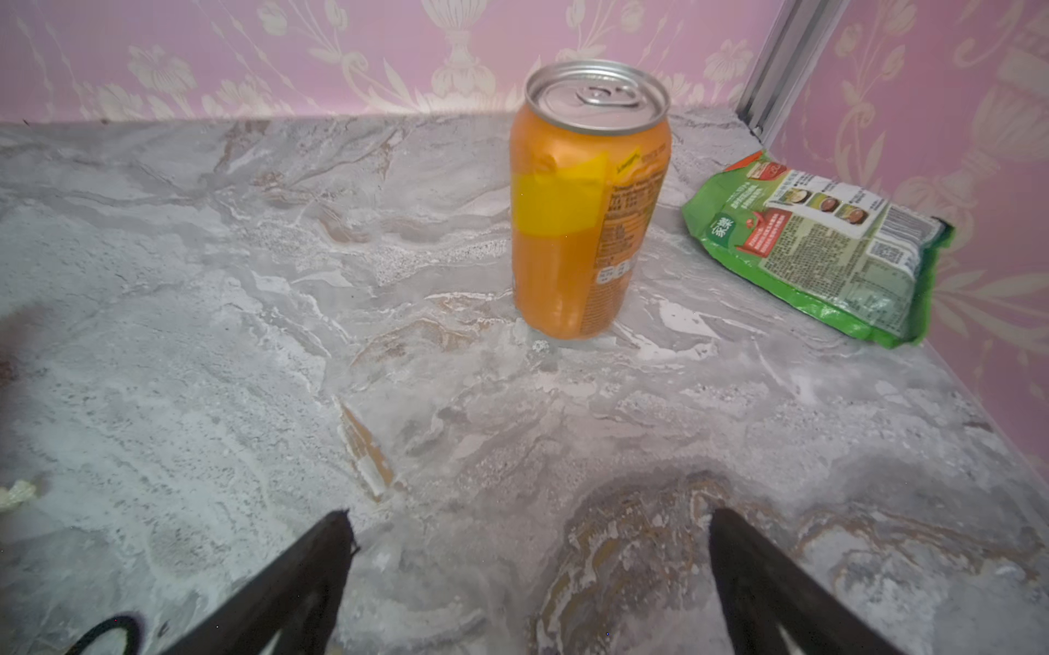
A grasp on the orange can requires a jaw opening of about 2.3 inches.
